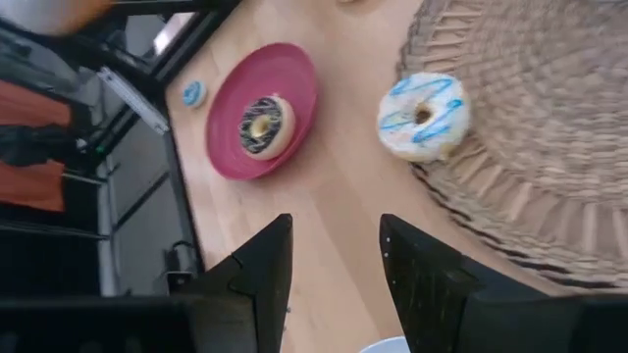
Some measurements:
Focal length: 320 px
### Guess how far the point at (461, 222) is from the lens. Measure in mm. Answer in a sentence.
From where the picture was taken, the point at (461, 222) is about 260mm away.

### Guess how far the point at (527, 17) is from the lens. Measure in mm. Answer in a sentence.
From where the picture was taken, the point at (527, 17) is about 278mm away.

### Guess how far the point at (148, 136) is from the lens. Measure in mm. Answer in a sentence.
From where the picture was taken, the point at (148, 136) is about 652mm away.

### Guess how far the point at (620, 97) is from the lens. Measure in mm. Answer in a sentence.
From where the picture was taken, the point at (620, 97) is about 225mm away.

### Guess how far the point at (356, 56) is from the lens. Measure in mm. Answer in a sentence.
From where the picture was taken, the point at (356, 56) is about 386mm away.

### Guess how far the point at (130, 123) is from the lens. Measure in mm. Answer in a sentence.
From where the picture was taken, the point at (130, 123) is about 688mm away.

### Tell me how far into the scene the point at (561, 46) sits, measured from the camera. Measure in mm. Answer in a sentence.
From the lens, the point at (561, 46) is about 256mm away.

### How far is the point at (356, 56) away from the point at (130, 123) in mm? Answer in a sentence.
The 3D distance between the point at (356, 56) and the point at (130, 123) comes to 548mm.

